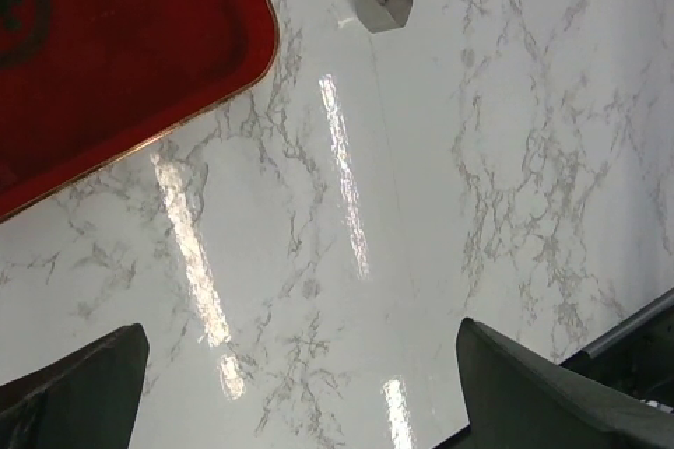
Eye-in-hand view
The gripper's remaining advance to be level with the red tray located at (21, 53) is 14.6 cm.
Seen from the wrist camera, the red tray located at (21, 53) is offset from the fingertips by 12.4 cm to the left.
